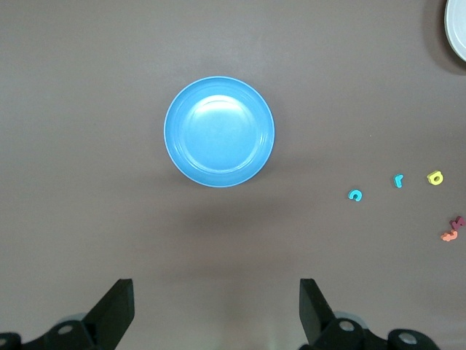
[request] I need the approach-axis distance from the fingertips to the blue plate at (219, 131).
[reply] The blue plate at (219, 131): 0.370 m.
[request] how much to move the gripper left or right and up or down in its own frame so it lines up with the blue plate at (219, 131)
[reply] Go 0.019 m to the left and 0.116 m up.
